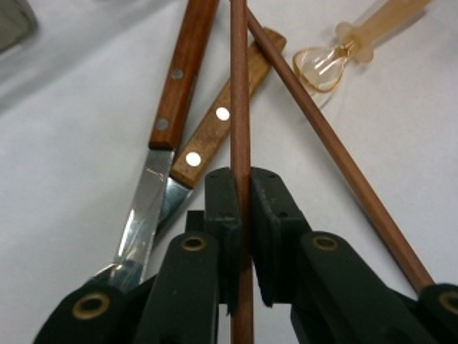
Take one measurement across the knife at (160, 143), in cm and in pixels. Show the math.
True span ≈ 1.2 cm
Endpoints: (149, 140), (175, 147)
Span in pixels = √((175 - 149)² + (147 - 140)²) = 27 px
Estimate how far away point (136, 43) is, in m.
0.161
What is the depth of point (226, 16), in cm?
17.6
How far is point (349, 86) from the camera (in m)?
0.175
